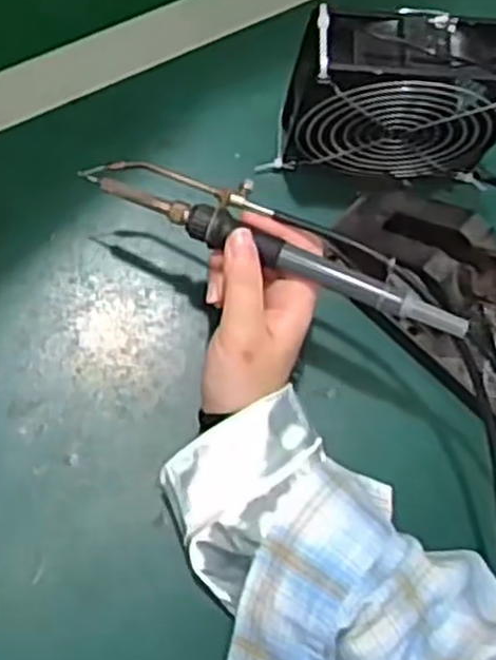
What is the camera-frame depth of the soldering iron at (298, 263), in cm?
44.0
